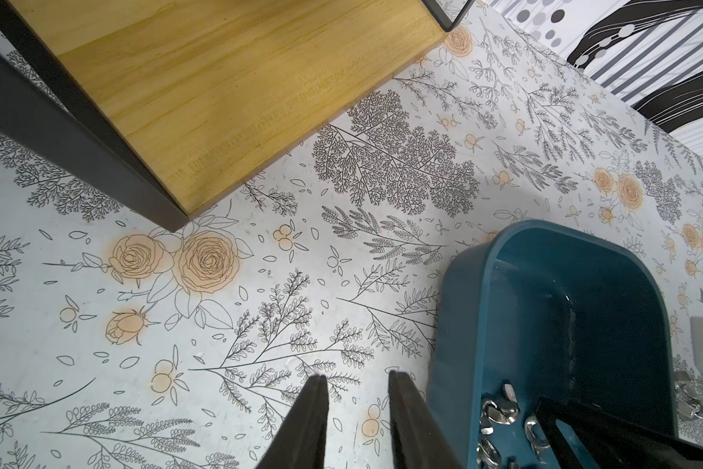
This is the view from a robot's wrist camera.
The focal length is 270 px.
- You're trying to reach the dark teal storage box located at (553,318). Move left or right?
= right
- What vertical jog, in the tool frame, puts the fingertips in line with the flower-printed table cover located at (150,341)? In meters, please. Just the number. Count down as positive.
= 0.039
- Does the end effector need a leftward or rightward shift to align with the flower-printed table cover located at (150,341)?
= left
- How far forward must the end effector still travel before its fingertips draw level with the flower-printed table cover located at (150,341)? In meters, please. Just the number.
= 0.053
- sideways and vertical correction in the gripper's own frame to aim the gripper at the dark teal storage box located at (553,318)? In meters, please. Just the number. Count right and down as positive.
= 0.183, 0.086
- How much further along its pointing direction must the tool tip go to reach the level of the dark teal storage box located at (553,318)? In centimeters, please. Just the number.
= 12.1
